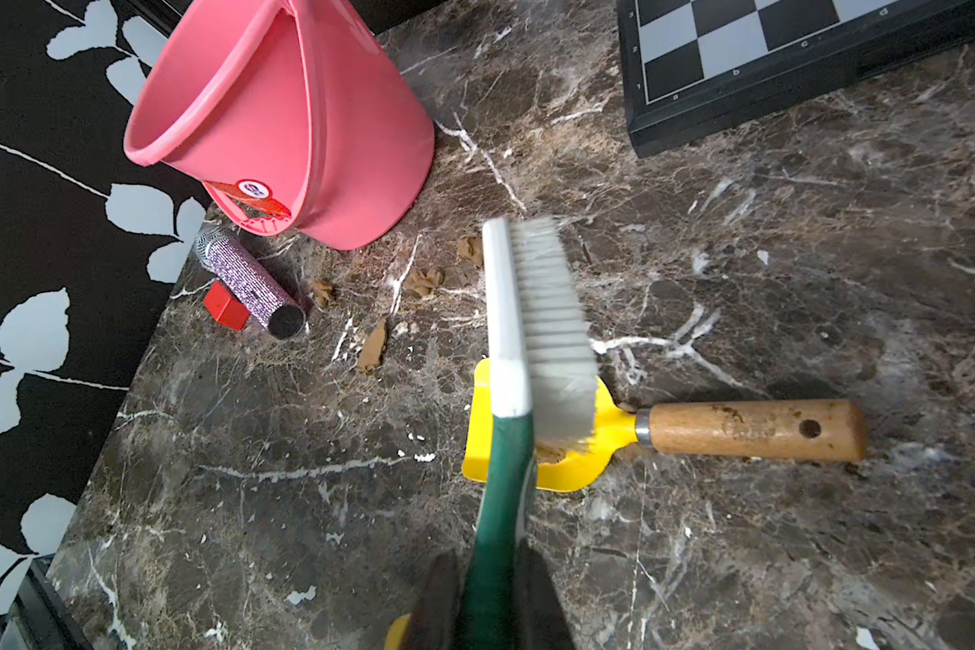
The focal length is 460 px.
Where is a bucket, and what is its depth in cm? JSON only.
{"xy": [341, 122], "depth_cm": 33.8}
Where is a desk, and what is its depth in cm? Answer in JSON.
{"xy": [826, 257], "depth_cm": 22.6}
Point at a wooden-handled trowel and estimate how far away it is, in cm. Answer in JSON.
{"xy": [754, 432], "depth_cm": 19.1}
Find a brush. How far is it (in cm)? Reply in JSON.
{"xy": [505, 313], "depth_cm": 12.7}
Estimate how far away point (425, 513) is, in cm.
30.0
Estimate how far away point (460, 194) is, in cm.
39.4
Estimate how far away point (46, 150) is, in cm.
61.3
